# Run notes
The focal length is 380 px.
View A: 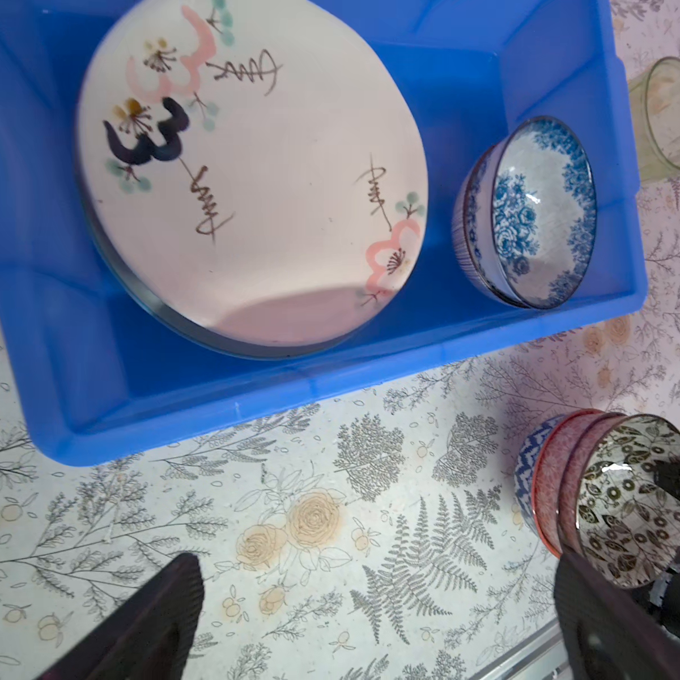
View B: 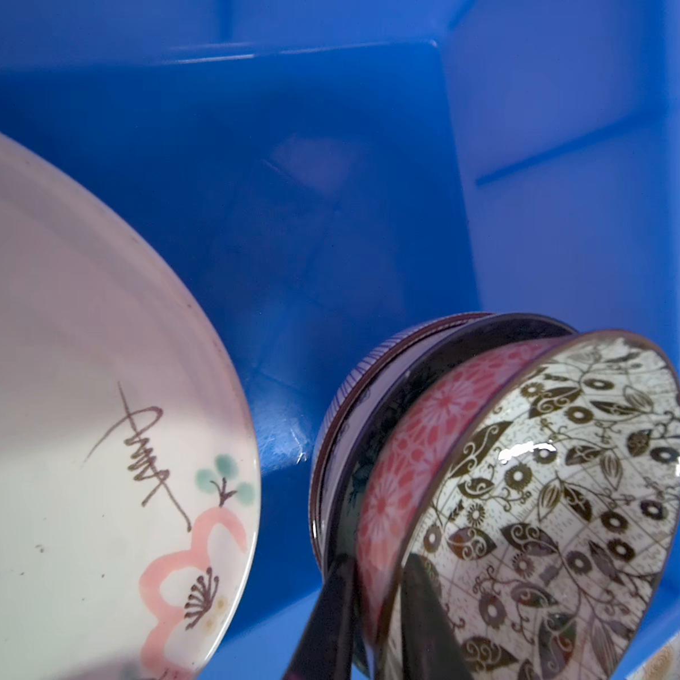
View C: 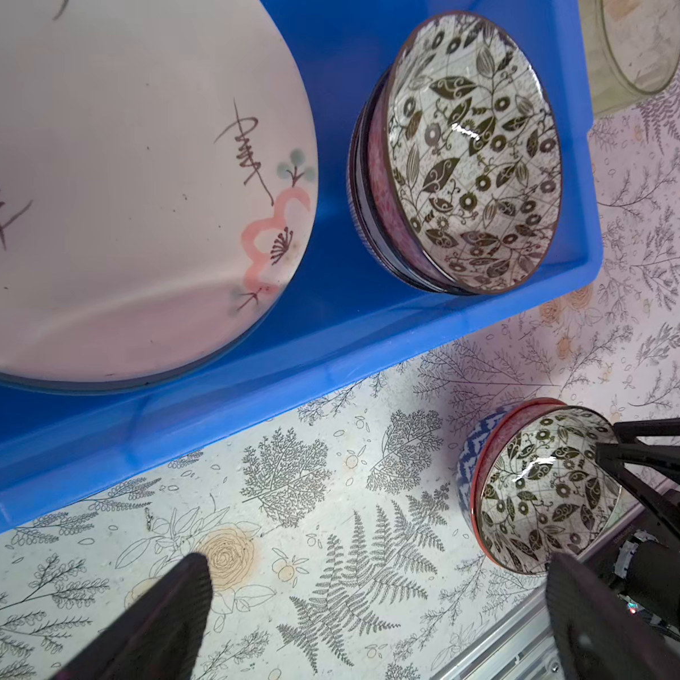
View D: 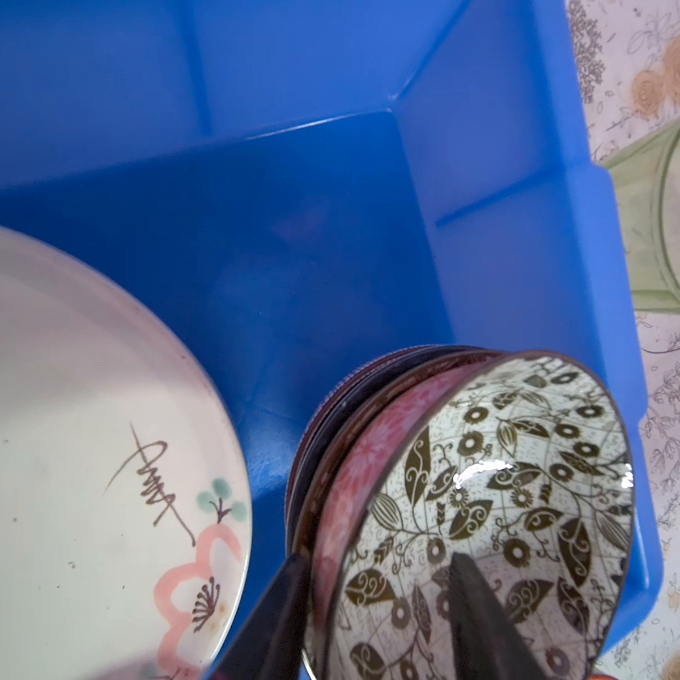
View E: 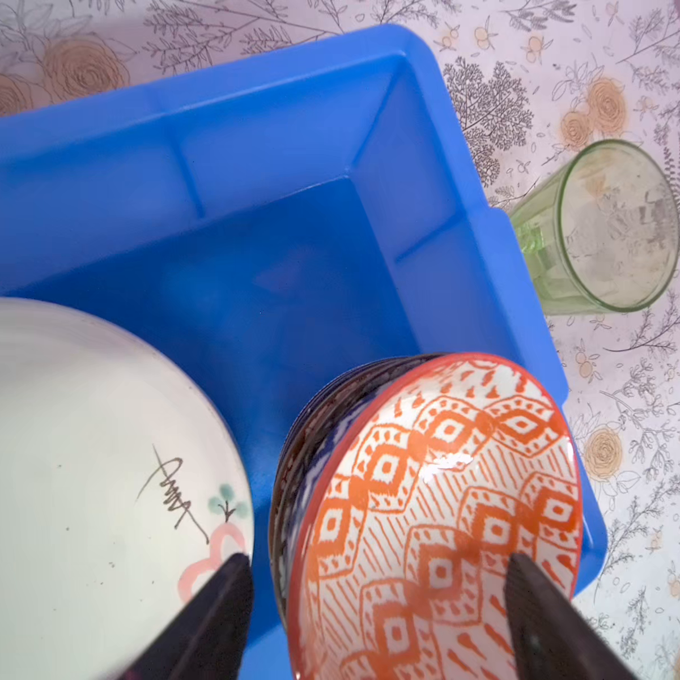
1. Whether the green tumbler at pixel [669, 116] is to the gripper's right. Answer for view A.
yes
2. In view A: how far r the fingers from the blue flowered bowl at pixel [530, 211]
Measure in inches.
11.5 inches
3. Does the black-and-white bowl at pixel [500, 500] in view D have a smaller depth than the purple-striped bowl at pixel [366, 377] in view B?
no
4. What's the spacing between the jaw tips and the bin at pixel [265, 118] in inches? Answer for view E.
6.2 inches
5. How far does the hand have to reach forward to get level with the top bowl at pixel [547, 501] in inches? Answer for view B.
1.9 inches
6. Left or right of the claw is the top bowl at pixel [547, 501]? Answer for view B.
right
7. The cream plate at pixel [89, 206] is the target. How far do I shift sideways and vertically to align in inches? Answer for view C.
left: 5.2 inches / up: 2.6 inches
